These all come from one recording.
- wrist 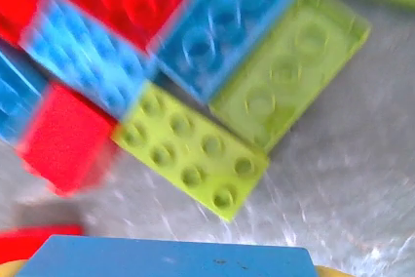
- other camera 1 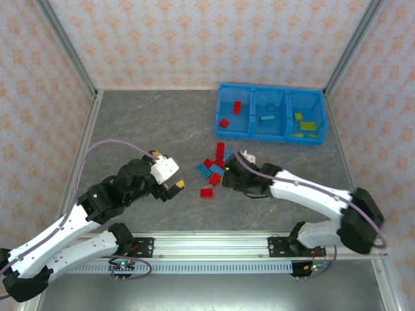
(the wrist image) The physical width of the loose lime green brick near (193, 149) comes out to 3 cm.
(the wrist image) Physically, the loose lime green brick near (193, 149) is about 6 cm in length.
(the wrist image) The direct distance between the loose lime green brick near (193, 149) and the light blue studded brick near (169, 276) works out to 10 cm.
